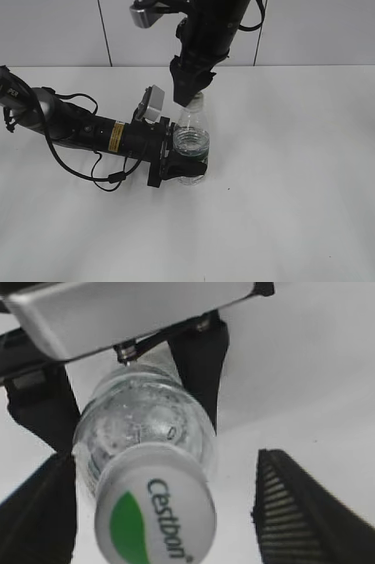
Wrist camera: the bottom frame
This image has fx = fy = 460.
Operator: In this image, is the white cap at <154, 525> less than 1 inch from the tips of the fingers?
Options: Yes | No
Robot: Yes
